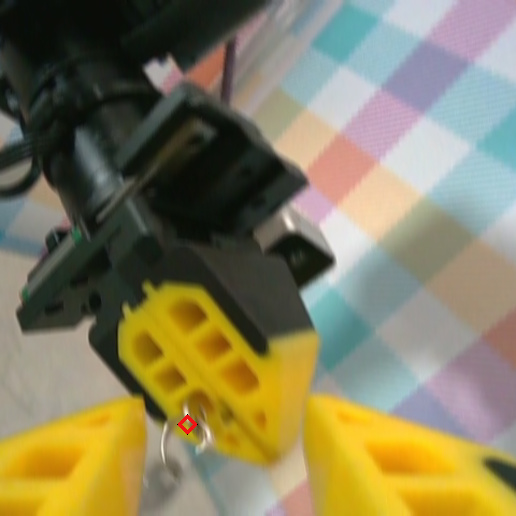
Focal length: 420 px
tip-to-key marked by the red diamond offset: 1.1 cm left, 2.9 cm down, 2.5 cm forward
